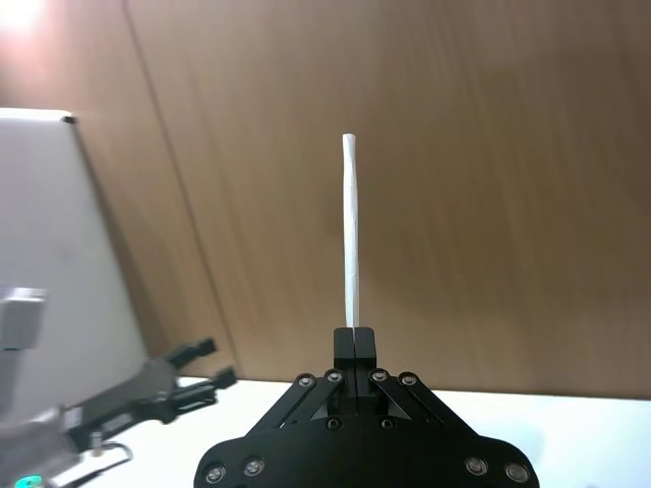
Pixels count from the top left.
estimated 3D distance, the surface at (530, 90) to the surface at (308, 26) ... 11 in
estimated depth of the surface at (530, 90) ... 15 in
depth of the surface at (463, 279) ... 19 in
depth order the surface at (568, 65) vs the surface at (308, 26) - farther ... the surface at (308, 26)
